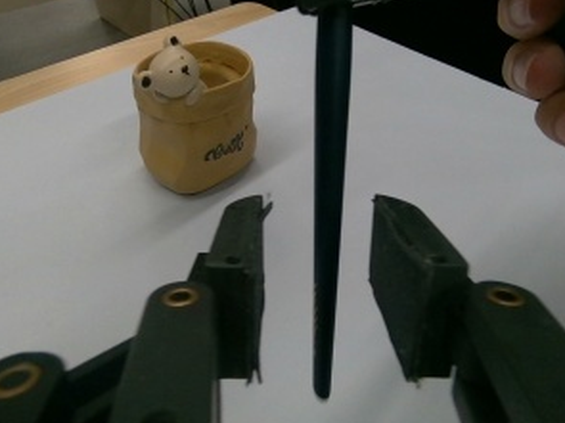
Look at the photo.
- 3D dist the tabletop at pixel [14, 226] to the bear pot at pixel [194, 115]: 140 mm
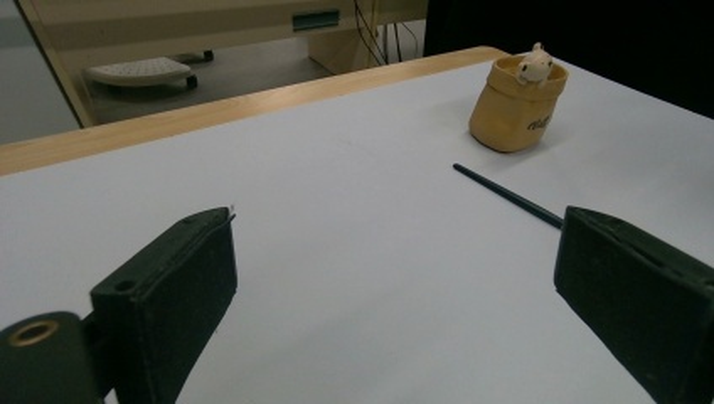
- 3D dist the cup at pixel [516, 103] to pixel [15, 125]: 1445 mm
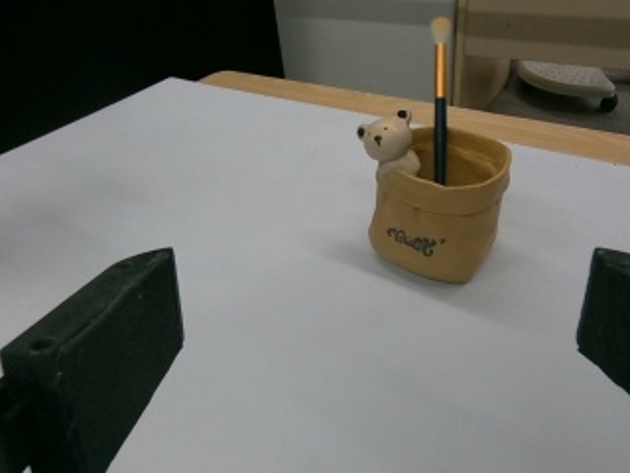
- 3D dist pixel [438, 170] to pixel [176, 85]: 505 mm
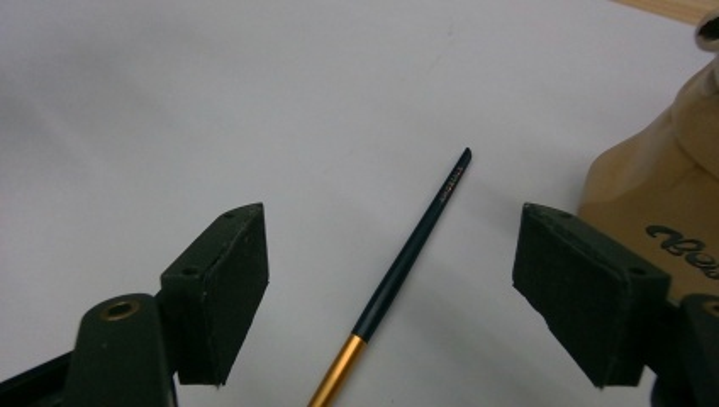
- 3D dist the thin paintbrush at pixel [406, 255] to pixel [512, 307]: 47 mm
